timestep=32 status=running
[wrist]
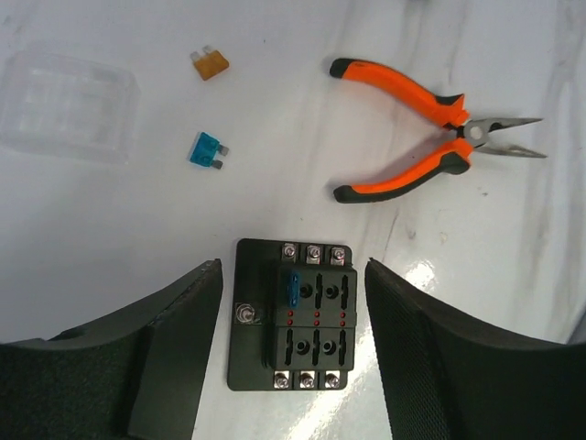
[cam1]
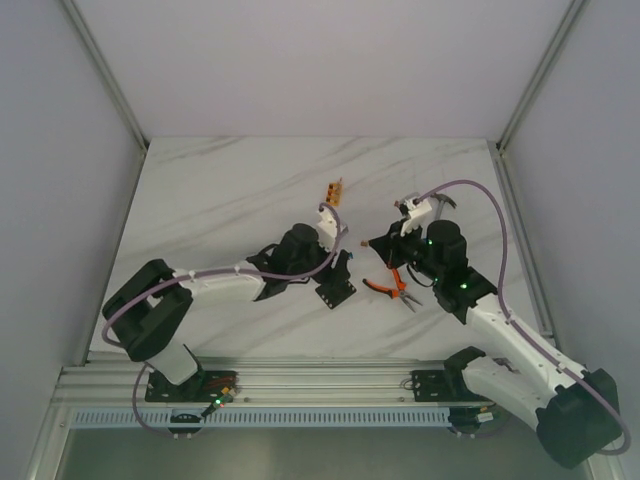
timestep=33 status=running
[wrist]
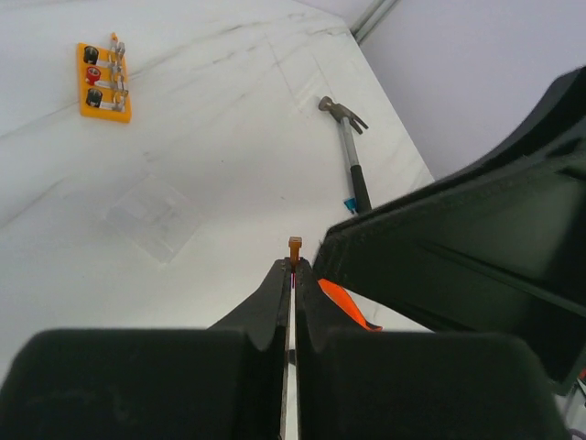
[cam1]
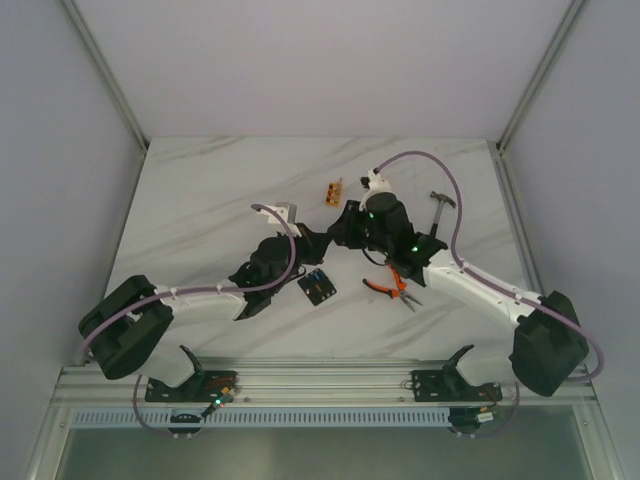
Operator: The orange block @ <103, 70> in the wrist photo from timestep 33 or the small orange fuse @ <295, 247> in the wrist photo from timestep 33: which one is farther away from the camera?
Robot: Farther: the orange block
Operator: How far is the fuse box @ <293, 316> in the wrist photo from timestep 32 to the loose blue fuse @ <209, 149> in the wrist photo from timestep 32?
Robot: Roughly 0.108 m.
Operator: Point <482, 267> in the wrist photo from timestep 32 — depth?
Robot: It's roughly 0.244 m from the lens.
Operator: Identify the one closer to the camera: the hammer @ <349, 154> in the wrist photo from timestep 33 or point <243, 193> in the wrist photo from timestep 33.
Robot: Point <243, 193> in the wrist photo from timestep 33, I think.
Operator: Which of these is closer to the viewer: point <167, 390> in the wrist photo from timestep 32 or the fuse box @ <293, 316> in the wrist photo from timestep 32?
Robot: It's point <167, 390> in the wrist photo from timestep 32.
